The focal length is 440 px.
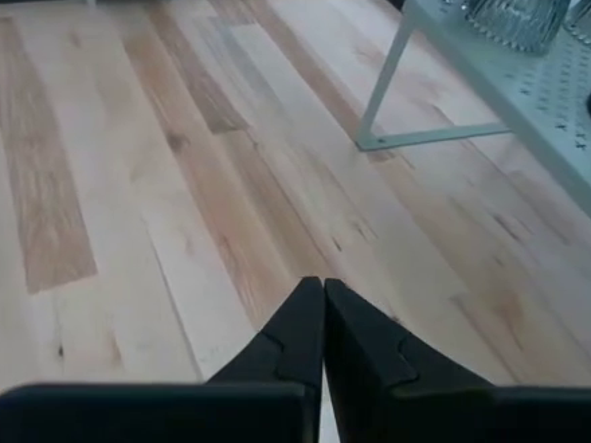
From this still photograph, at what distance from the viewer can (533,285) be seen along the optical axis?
0.369m

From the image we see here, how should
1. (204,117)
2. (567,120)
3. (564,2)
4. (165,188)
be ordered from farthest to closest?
(204,117) → (165,188) → (564,2) → (567,120)

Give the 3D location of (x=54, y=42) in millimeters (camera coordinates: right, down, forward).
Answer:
(-264, -196, 468)

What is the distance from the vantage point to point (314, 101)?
47.7 centimetres

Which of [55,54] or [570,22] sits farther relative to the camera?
[55,54]

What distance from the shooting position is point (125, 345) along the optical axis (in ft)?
0.920

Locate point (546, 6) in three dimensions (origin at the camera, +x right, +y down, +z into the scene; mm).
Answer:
(162, -140, 286)

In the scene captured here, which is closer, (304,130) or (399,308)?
(399,308)

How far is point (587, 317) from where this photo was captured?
0.357 meters

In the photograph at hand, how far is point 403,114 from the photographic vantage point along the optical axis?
0.486 metres

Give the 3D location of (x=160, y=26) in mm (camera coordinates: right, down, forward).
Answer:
(-163, -236, 520)

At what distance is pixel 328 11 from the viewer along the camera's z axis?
0.611 m

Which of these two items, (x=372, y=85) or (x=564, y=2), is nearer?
(x=564, y=2)

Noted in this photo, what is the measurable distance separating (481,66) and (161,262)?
254mm

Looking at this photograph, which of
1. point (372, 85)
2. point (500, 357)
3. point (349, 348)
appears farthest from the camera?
point (372, 85)

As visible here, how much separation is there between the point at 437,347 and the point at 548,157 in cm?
15.4

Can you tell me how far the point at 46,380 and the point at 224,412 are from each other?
28.0cm

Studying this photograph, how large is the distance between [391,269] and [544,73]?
0.172m

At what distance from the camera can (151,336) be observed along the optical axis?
28.8cm

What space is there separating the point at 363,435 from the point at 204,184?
0.326 meters

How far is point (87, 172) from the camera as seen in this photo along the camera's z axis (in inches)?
14.31

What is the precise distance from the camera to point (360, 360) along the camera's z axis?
68mm

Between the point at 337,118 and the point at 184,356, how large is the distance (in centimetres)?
29.2
